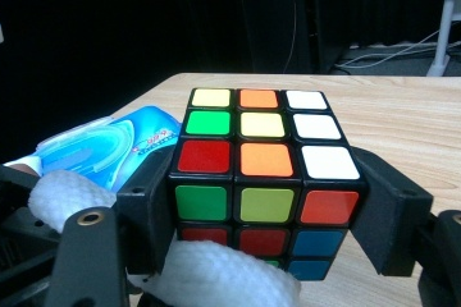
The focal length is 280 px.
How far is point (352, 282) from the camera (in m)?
0.17
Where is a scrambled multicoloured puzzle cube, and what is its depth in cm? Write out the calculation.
Pixel: (268, 186)
Endpoints: (178, 141), (358, 202)
Size in the image = sqrt((358 - 178)**2 + (202 - 141)**2) = 190 px
Real size ~ 5.1 cm
Distance = focal length * real size / size in the image = 280 * 5.1 / 190 = 7.5 cm
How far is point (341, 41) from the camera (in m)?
1.71
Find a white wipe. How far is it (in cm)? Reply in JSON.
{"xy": [64, 193], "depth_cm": 9.0}
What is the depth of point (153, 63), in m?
1.17
